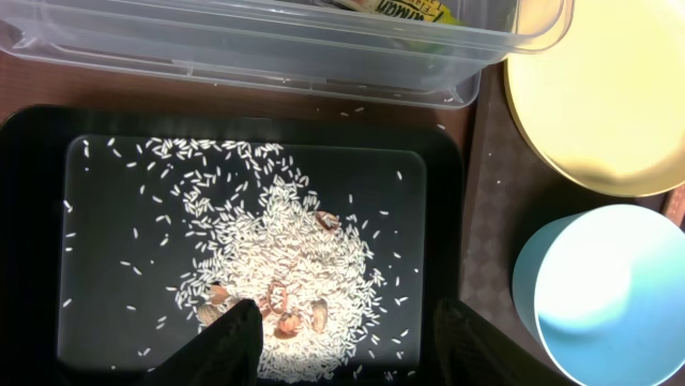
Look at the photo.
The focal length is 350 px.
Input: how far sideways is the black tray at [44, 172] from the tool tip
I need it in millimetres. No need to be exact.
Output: left by 191 millimeters
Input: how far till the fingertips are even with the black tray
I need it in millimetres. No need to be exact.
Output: 132 millimeters
